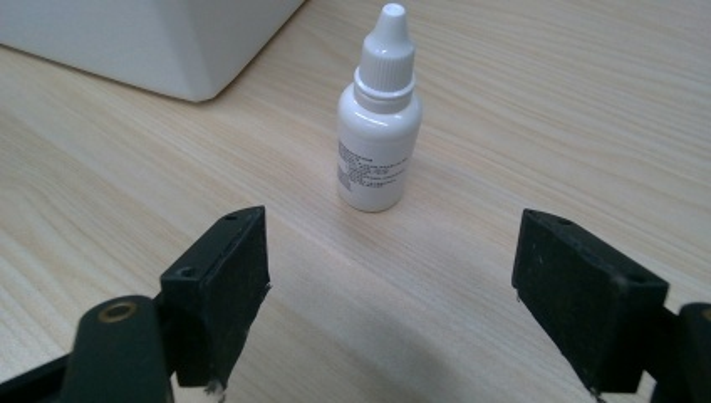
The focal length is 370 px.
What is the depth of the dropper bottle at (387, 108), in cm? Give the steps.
True size ≈ 3.0 cm
Edge pixels: (337, 108), (421, 108)
Apparent size = 421 − 337 = 84 px
Distance = focal length × true size ÷ apparent size = 370 × 3.0 ÷ 84 = 13.2 cm
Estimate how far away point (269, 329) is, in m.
0.136
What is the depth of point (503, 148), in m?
0.196
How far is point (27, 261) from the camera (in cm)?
14.5
